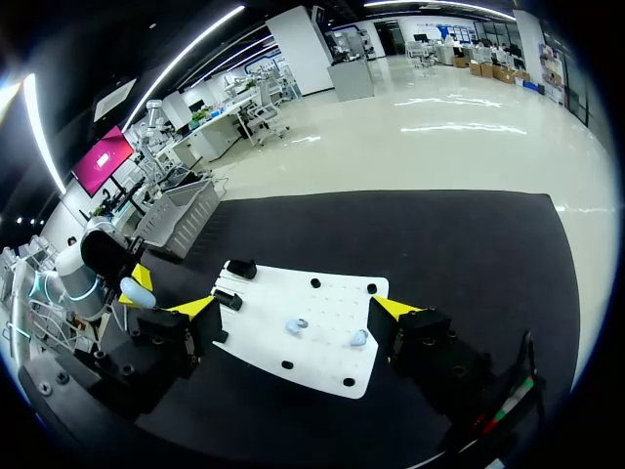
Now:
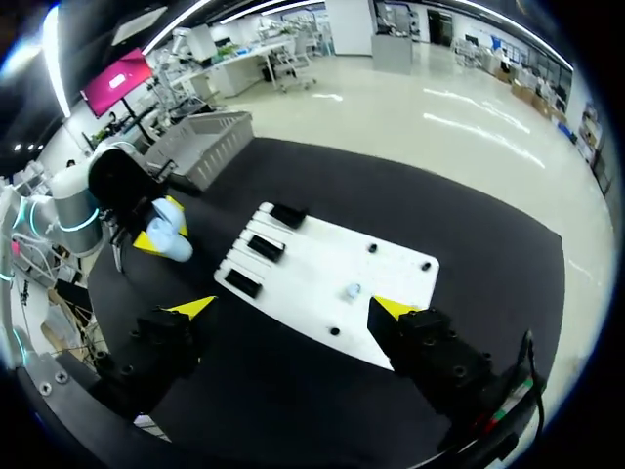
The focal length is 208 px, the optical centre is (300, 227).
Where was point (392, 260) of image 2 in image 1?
[336, 290]
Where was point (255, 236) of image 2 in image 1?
[217, 291]
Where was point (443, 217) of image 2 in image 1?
[391, 231]
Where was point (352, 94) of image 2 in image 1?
[324, 131]
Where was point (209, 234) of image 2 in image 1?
[186, 294]
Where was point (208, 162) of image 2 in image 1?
[182, 232]
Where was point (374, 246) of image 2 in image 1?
[317, 281]
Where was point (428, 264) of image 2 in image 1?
[372, 285]
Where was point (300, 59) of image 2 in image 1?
[268, 109]
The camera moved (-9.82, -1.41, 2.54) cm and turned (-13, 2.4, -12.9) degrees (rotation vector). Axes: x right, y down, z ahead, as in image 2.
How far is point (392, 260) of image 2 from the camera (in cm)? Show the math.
In image 1: (336, 290)
Lens distortion: too large to triangulate
Depth ≈ 25.6 cm
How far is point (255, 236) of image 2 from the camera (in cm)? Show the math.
In image 1: (217, 291)
Lens distortion: too large to triangulate
Depth ≈ 29.1 cm
